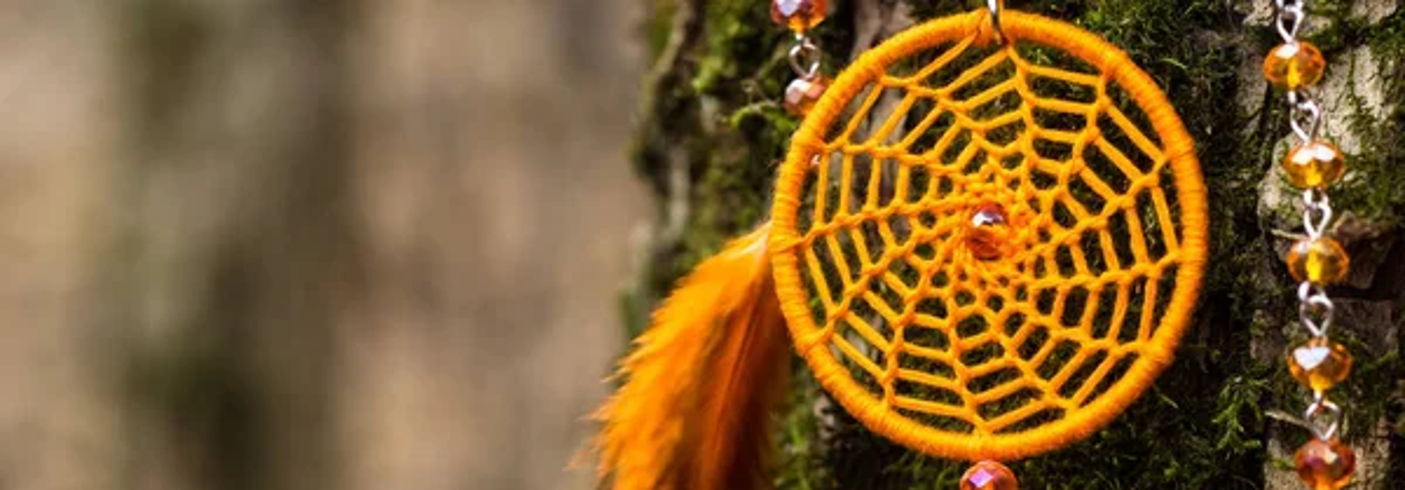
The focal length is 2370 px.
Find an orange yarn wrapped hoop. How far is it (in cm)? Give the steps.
Position in the image: (991, 237)
Edges: (907, 444), (1071, 26)
Apparent span = sqrt((1071 - 907)^2 + (444 - 26)^2) = 449 px
Actual span ≈ 6.7 cm
Depth = focal length * actual span / apparent span = 2370 * 6.7 / 449 = 35.4 cm
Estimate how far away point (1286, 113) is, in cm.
34.6
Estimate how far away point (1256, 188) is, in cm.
34.7
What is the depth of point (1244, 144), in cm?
35.0
